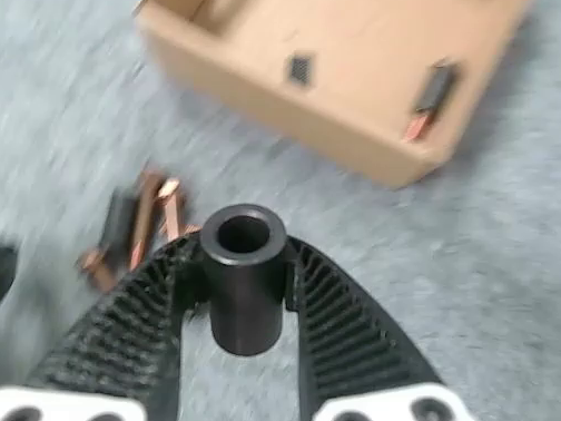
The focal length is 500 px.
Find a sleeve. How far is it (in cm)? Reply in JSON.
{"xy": [246, 302], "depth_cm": 12.2}
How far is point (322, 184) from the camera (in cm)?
32.2
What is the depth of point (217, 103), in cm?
33.6
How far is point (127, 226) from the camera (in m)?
0.300
